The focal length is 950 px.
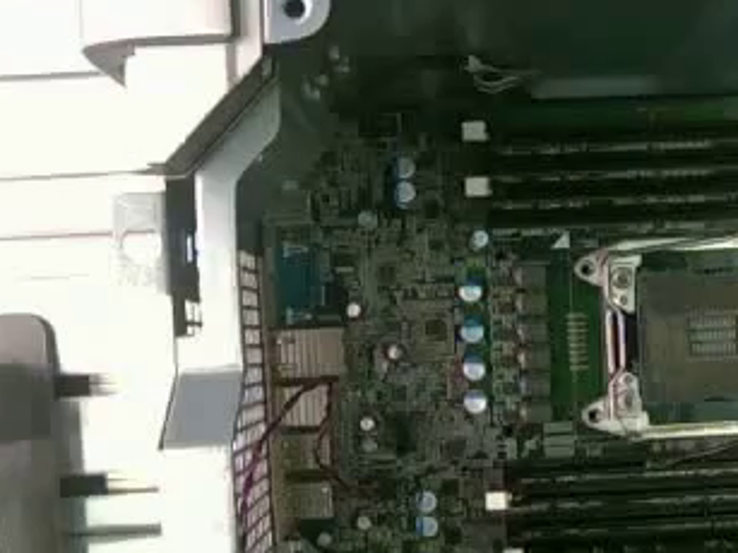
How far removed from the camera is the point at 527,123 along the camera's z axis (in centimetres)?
35.7

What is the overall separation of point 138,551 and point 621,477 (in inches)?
7.64

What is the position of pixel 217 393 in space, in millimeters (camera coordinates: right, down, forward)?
(-35, 27, 224)

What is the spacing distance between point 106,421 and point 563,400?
181 mm

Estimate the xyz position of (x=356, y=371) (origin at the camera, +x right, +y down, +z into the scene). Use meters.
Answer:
(-0.004, 0.036, 0.359)

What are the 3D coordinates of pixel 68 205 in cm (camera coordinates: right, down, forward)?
(-11.7, -2.7, 39.7)

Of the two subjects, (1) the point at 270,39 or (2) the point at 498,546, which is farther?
(2) the point at 498,546

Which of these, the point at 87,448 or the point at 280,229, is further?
the point at 87,448

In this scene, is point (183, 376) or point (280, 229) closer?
point (183, 376)

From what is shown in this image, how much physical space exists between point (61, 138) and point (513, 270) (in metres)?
0.187

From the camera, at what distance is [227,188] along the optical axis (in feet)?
0.763

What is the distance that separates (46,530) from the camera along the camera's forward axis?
1.253ft

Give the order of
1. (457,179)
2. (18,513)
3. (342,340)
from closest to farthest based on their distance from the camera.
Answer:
1. (342,340)
2. (457,179)
3. (18,513)

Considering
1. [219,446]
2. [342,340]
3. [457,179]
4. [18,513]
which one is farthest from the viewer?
[18,513]

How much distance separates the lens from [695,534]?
0.339m

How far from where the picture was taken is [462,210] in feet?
1.175

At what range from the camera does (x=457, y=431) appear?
35.4 cm

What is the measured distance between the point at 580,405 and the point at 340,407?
90 mm

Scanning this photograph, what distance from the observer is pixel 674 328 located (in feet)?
1.137

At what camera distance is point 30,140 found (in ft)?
1.312

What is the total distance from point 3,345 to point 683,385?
10.43 inches

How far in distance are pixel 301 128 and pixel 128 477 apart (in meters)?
0.182

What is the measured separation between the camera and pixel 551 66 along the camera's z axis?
12.42 inches
